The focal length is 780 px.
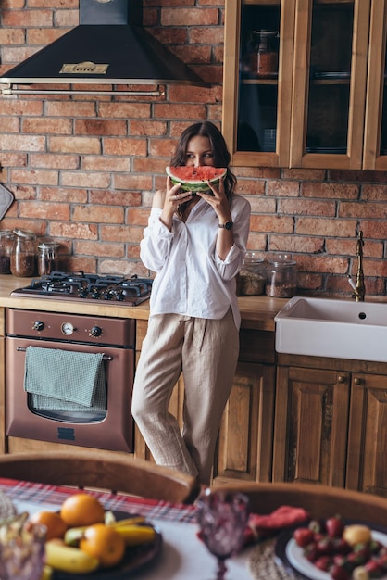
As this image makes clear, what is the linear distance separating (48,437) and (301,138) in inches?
65.6

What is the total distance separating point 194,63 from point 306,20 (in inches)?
26.2

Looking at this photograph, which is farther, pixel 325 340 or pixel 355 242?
pixel 355 242

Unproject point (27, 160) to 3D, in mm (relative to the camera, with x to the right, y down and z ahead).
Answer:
(-837, -651, 3922)

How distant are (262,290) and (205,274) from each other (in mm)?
680

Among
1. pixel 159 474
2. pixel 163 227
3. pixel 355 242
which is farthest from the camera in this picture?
pixel 355 242

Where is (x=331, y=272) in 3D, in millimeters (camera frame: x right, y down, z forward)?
(636, -79, 3578)

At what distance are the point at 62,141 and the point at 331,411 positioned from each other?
74.0 inches

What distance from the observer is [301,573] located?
1.23 m

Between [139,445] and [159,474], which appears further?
[139,445]

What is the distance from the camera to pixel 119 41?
338 centimetres

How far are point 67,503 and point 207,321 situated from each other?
1.60 meters

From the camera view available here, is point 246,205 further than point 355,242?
No

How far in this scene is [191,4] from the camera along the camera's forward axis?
3566mm

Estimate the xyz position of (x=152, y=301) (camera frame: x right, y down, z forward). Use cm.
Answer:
(-16, 4, 298)

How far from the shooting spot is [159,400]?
2.97 metres

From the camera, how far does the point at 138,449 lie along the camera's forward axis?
329 cm

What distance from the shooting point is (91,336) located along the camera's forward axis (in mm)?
3254

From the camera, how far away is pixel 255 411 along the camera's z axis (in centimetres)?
315

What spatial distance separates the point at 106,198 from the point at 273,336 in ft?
4.04

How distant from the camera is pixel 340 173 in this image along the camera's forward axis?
11.4 ft

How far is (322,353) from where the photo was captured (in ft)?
9.71

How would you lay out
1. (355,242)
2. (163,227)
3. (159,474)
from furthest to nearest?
(355,242) → (163,227) → (159,474)
